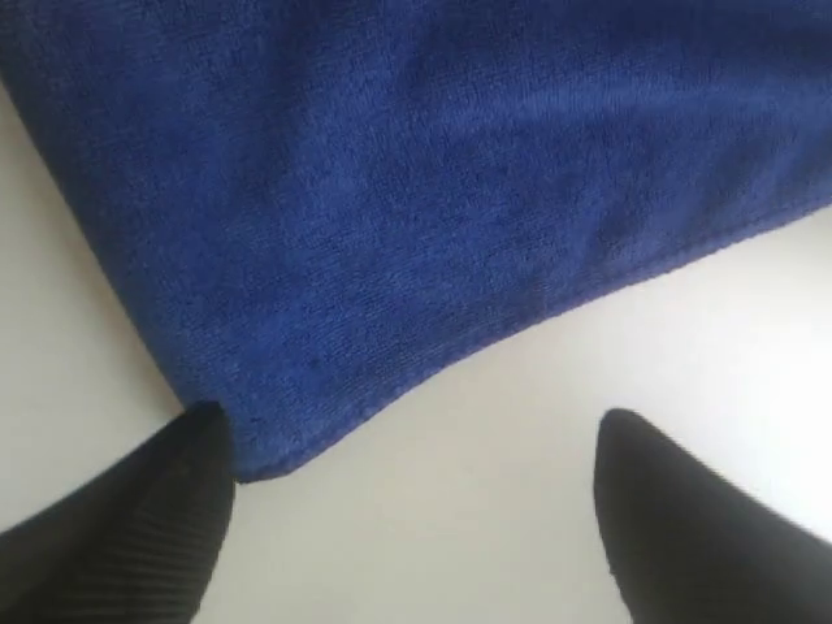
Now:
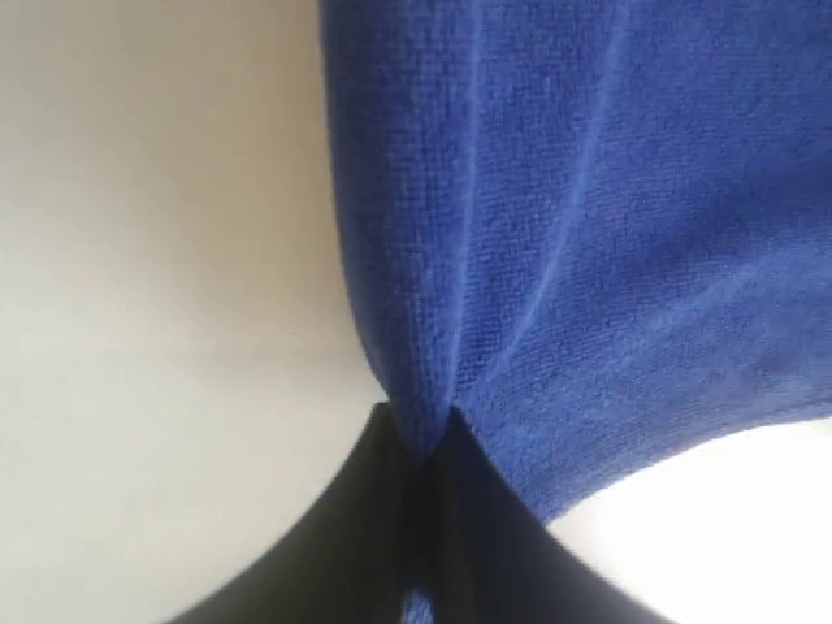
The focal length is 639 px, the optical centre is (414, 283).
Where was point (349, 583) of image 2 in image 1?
on the gripper
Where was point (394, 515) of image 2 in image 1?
on the gripper
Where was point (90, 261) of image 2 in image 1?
out of view
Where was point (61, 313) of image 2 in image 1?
out of view
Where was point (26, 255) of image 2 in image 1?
out of view
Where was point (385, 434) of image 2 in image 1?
on the gripper
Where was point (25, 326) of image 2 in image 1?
out of view
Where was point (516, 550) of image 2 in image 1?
on the gripper
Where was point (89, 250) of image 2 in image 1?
out of view
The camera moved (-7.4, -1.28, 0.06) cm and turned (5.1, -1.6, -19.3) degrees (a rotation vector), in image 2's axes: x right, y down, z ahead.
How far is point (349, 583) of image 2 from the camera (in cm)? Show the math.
Same point in image 1: it moves with the camera, so can't triangulate
Depth by eye ≈ 6.5 cm
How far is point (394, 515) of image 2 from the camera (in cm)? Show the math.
Same point in image 1: it moves with the camera, so can't triangulate
Depth by eye ≈ 8.1 cm
